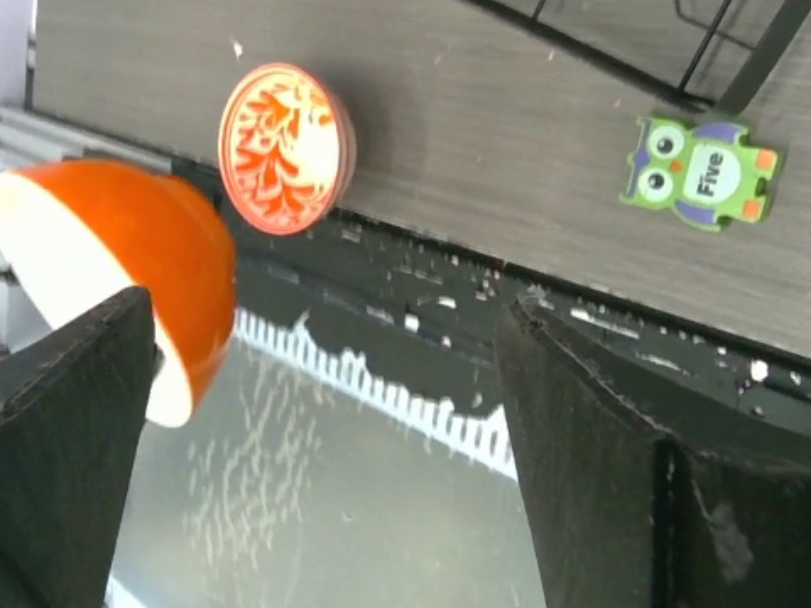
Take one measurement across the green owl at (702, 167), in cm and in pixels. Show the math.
True span ≈ 5.3 cm
Edges: (688, 224), (715, 122)
Span in the image = √((715 - 688)² + (224 - 122)²) = 106 px
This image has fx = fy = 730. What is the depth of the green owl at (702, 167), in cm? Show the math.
Depth = focal length × true span / span in the image = 730 × 5.3 / 106 = 36.5 cm
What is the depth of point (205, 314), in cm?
25.7
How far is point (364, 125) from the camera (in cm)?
52.2
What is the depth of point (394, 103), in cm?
50.4
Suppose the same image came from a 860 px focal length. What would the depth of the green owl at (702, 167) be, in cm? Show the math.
Depth = focal length × true span / span in the image = 860 × 5.3 / 106 = 43.0 cm
